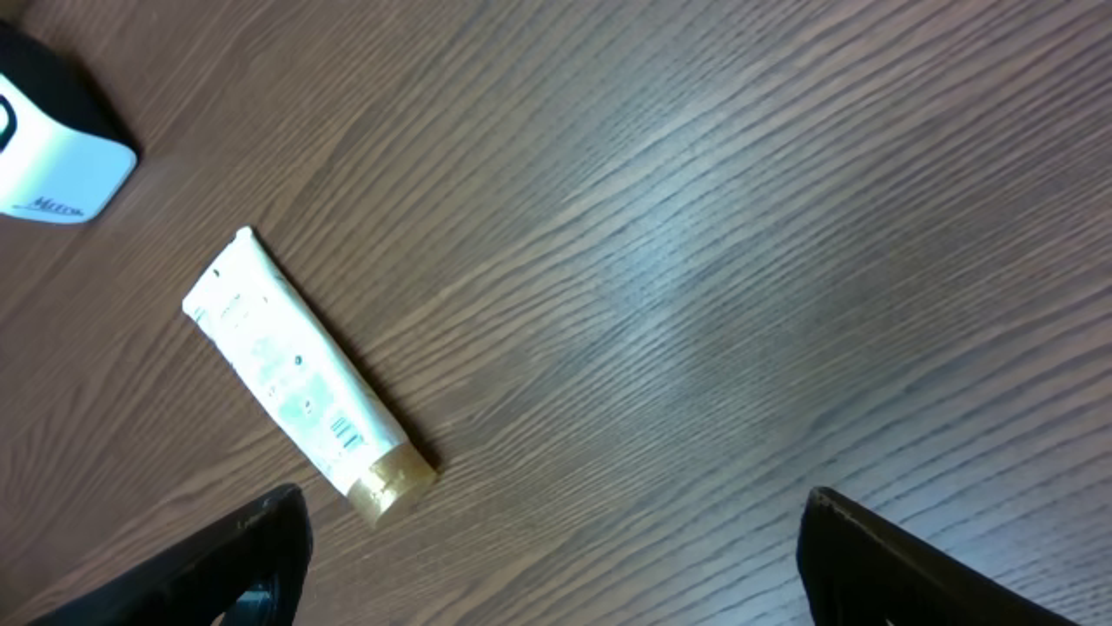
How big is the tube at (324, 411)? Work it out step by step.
Physical size: about 21.2 cm
Opposite edges: (212, 264), (402, 513)
Size in pixels = sqrt((402 - 212)^2 + (513 - 264)^2) = 313 px
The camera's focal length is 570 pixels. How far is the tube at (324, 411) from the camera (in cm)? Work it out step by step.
Distance from the camera = focal length * physical size / size in pixels = 570 * 21.2 / 313 = 38.6 cm
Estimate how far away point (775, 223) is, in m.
0.28
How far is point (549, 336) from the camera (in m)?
0.32
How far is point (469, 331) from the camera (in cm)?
33.8
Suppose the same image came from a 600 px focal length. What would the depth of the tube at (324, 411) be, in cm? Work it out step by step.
Distance from the camera = focal length * physical size / size in pixels = 600 * 21.2 / 313 = 40.6 cm
